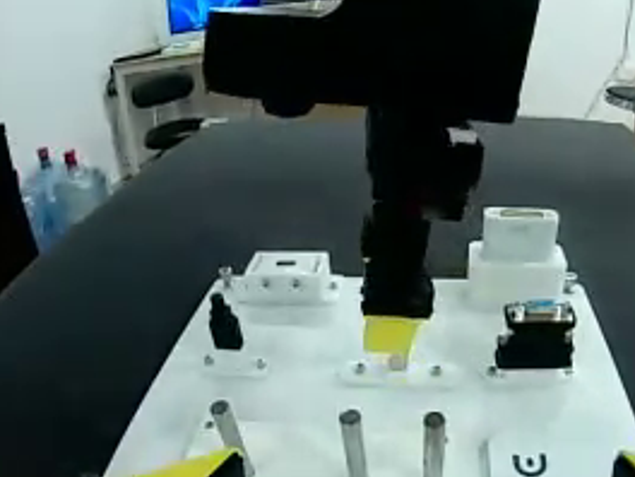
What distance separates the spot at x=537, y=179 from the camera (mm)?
497 millimetres
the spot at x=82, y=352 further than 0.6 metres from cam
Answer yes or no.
no
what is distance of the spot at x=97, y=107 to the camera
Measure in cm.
250.2 centimetres
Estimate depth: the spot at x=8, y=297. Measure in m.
0.393 metres
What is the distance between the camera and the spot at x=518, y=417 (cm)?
21.5 centimetres
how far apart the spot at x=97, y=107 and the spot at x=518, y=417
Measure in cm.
274.8 centimetres
